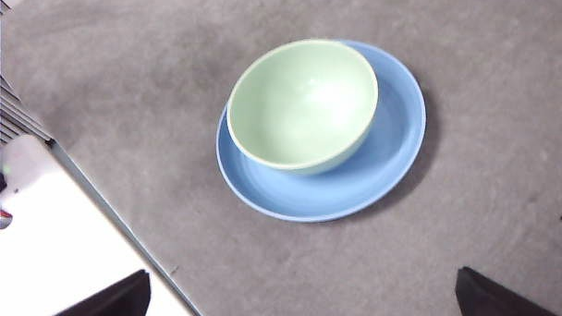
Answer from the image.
* **fingertip-to-plate at pixel (397, 137) distance:** 28 centimetres
* **fingertip-to-bowl at pixel (304, 102) distance:** 31 centimetres
